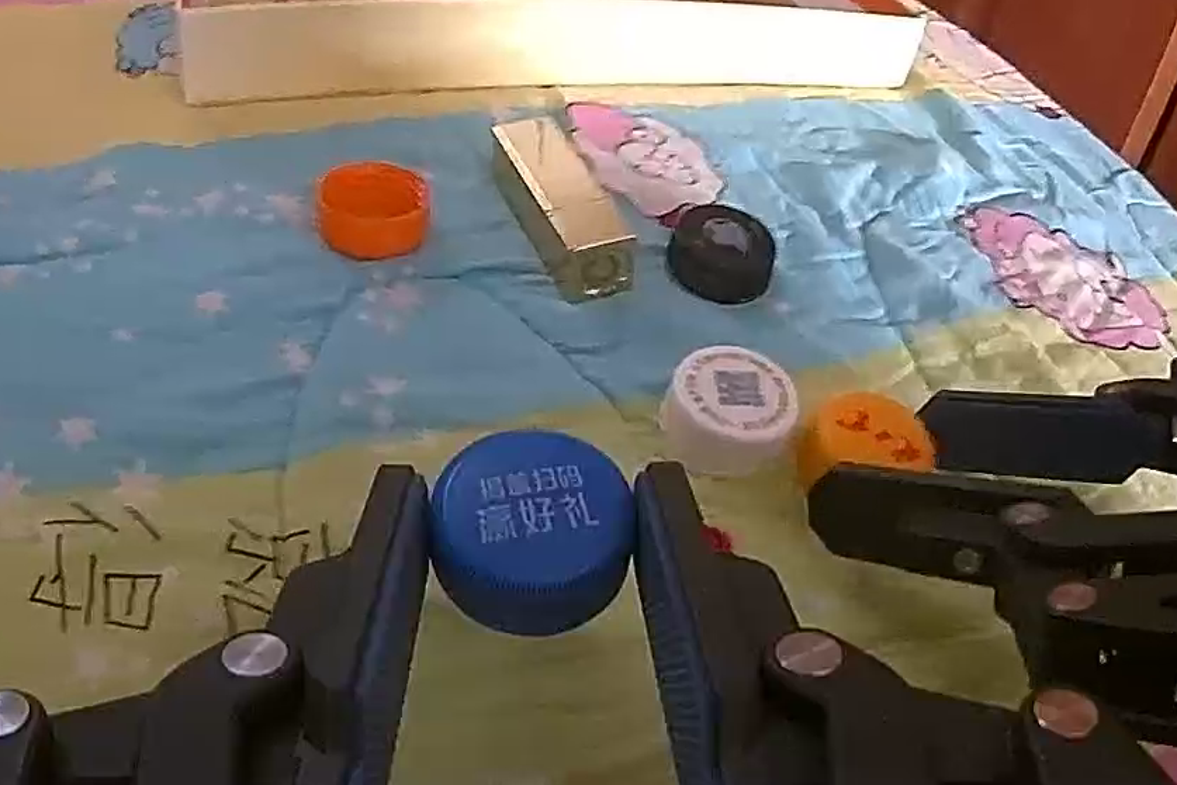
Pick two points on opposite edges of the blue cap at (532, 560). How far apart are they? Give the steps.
Real size ≈ 3.0 cm
Edges: (532, 429), (532, 635)
Apparent size = 635 - 429 = 206 px
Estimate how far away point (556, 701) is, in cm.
13.5
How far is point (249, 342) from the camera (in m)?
0.189
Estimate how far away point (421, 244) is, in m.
0.224
